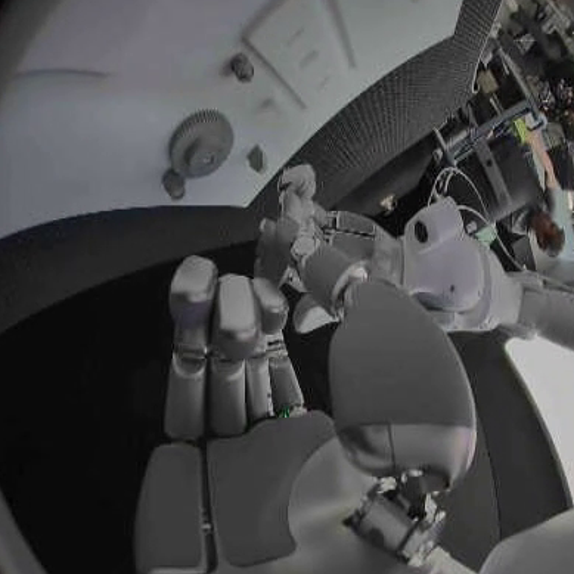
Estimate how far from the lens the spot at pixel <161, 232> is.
242 millimetres or so.
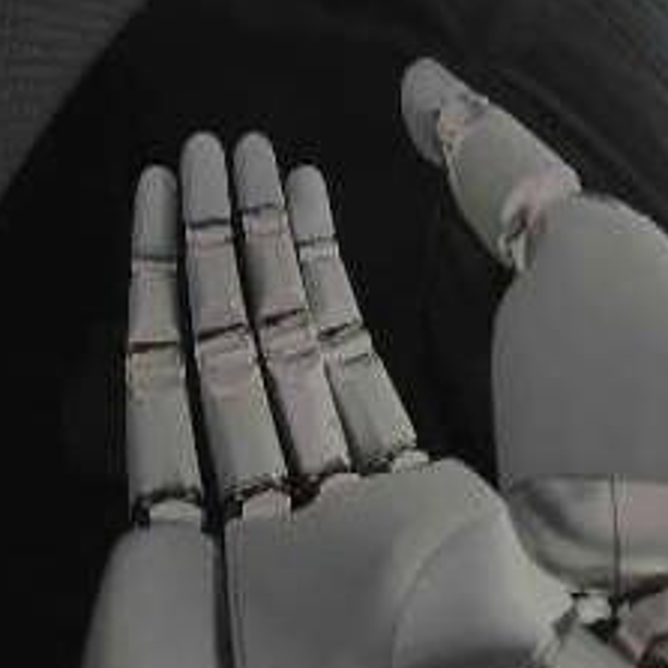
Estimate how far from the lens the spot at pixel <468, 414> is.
589 millimetres or so.
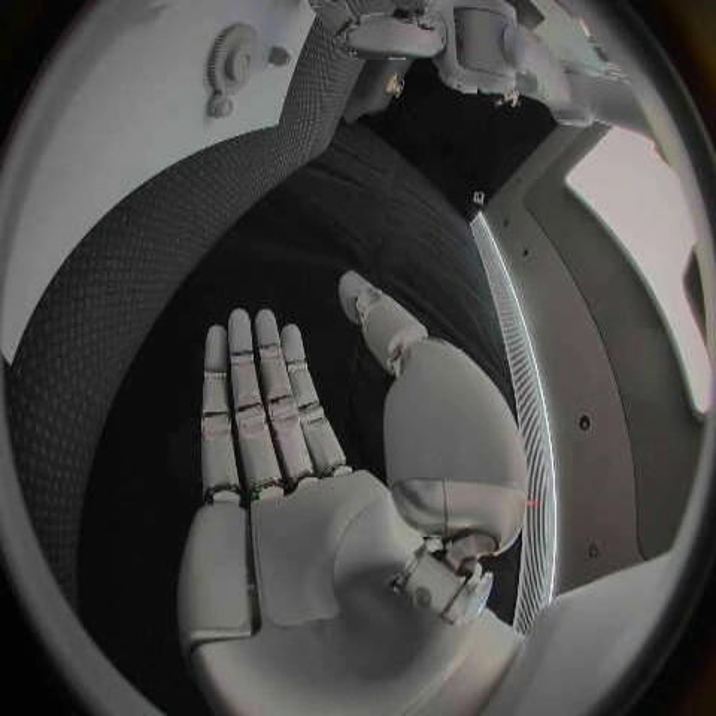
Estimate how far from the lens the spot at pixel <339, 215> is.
965 millimetres or so.
